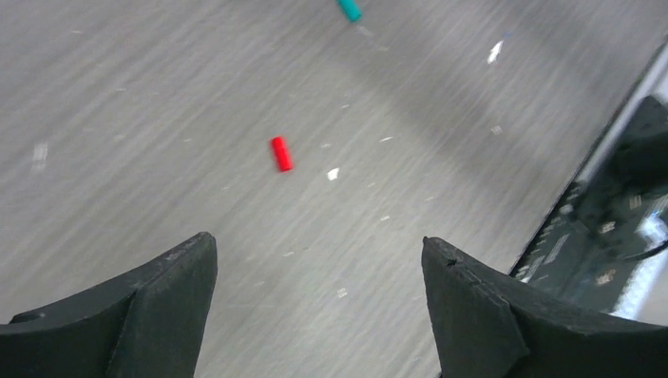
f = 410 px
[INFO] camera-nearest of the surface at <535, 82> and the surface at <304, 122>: The surface at <304, 122>.
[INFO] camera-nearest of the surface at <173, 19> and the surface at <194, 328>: The surface at <194, 328>.
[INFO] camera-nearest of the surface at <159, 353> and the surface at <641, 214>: The surface at <159, 353>.
